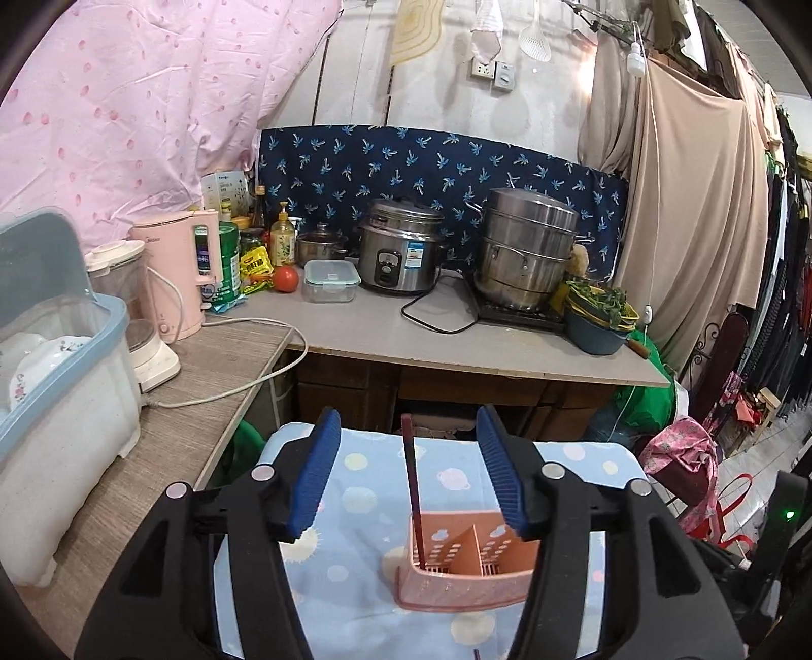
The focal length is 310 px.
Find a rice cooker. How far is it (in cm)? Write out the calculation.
Location: (401, 239)
Edges: (398, 293), (403, 201)
Apparent size = √((403 − 398)² + (293 − 201)²) = 92 px
Physical size ≈ 26.8 cm
Distance from the camera = focal length × physical size / apparent size = 310 × 26.8 / 92 = 90.3 cm
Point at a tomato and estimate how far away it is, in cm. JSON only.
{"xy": [285, 278], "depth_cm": 81.8}
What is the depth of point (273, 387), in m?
0.672
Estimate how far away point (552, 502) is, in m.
0.064
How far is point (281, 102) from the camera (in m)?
0.931
